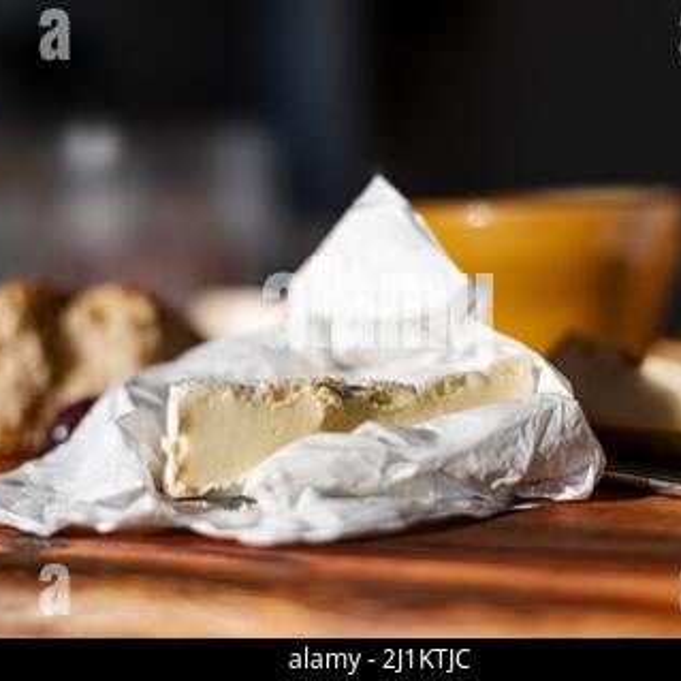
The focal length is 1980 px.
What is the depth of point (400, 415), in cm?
53.3
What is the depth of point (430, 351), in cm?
58.7
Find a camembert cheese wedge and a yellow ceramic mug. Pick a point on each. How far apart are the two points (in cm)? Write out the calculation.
Camembert cheese wedge: at (299, 413), depth ≈ 52.2 cm
Yellow ceramic mug: at (596, 265), depth ≈ 71.2 cm
Gap in the image plane ≈ 10.9 cm
Depth gap = 71.2 − 52.2 = 19.0 cm
Total distance = √(gap in the image plane² + depth gap²) = √(10.9² + 19.0²) = 21.9 cm
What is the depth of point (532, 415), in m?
0.52
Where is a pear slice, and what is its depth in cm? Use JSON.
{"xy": [671, 413], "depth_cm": 56.9}
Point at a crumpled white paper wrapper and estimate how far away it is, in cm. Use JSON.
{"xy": [323, 479], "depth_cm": 50.0}
